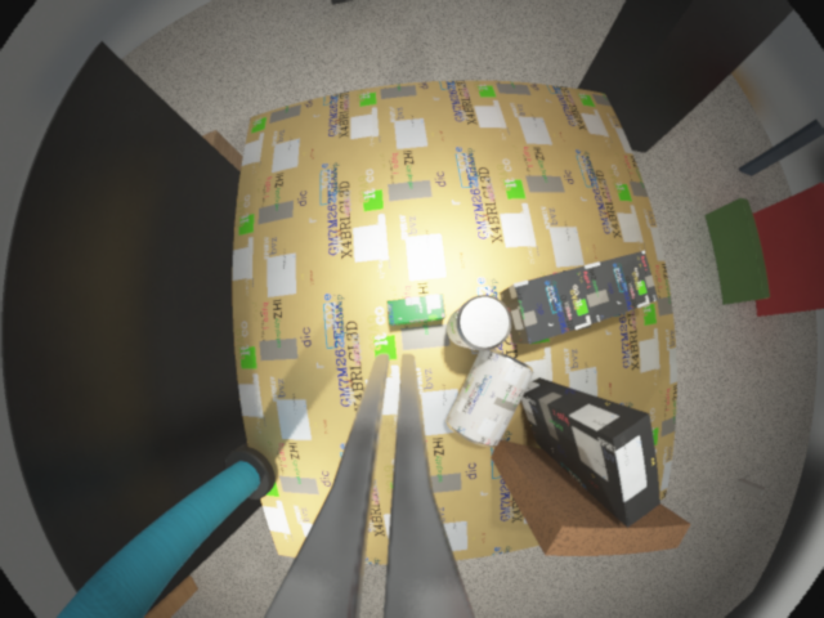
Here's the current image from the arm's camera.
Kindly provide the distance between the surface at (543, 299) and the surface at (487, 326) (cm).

11 centimetres

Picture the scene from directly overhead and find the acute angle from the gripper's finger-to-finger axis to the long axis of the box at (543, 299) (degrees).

13 deg

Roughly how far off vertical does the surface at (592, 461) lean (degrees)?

0 deg

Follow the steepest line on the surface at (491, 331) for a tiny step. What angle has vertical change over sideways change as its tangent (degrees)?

0 deg

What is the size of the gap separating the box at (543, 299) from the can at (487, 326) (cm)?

3 centimetres

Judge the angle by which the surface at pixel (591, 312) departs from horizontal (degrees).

0 deg

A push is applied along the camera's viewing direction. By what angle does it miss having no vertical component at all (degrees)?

84 deg

